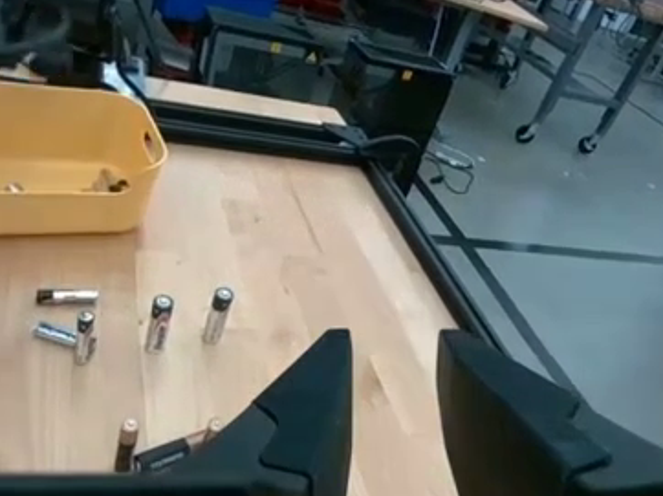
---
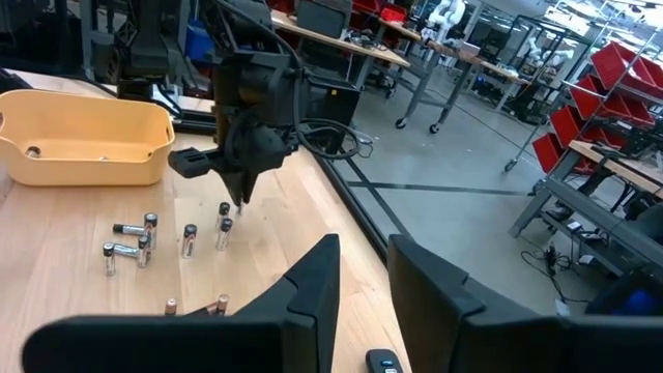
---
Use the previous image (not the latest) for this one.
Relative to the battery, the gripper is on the right.
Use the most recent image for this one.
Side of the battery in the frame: left.
